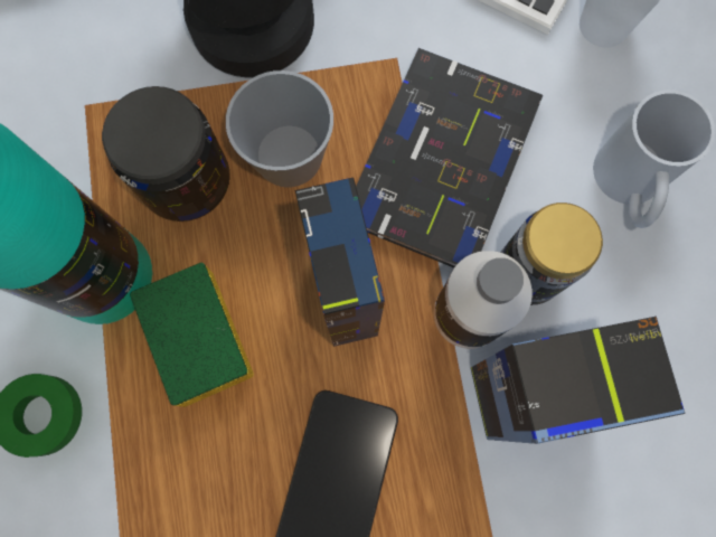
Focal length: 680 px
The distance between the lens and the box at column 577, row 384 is 16.5 inches.
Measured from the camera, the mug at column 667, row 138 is 23.7 inches away.
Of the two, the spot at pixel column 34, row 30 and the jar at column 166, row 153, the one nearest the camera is the jar at column 166, row 153.
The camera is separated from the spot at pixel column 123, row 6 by 26.4 inches.
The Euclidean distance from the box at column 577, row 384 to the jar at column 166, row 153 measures 13.4 inches.
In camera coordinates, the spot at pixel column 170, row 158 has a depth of 20.5 inches.
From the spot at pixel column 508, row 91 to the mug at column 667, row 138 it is 5.7 inches.
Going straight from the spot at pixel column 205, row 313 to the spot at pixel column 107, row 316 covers 3.4 inches.
